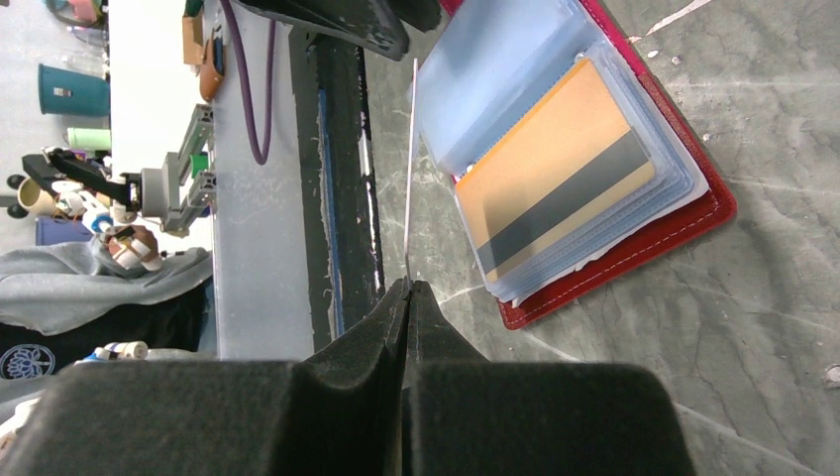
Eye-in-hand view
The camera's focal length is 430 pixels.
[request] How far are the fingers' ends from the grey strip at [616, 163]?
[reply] around 8 cm
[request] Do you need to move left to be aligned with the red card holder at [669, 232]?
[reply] no
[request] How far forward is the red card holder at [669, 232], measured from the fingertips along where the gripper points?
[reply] around 1 cm
